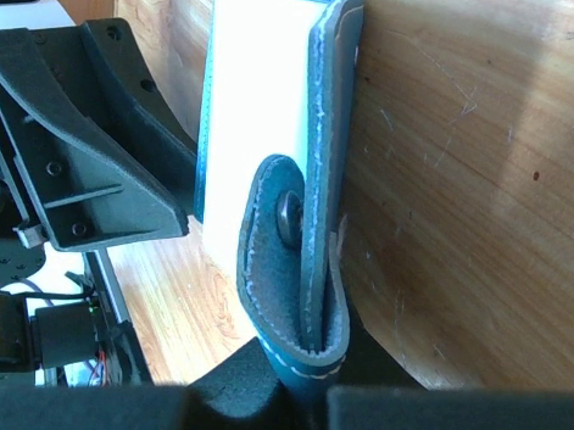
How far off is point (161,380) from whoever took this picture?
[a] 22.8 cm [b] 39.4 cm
[b]
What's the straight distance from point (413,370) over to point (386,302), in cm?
2.0 cm.
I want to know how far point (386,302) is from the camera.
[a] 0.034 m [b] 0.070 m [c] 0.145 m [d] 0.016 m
[c]
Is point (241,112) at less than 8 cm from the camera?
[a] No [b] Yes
[a]
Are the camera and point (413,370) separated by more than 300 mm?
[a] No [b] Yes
[a]
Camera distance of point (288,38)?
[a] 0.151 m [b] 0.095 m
[a]
